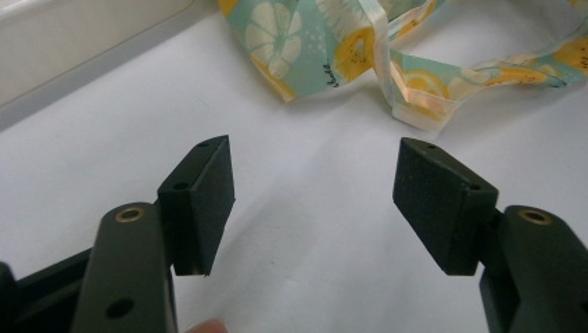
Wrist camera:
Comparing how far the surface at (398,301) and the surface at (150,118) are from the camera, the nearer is the surface at (398,301).
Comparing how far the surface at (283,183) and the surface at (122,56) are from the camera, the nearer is the surface at (283,183).
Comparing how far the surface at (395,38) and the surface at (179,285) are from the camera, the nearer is the surface at (179,285).
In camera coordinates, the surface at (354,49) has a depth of 14.5cm.
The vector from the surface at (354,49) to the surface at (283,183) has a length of 7.3cm.
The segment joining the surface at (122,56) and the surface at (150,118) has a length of 4.7cm.
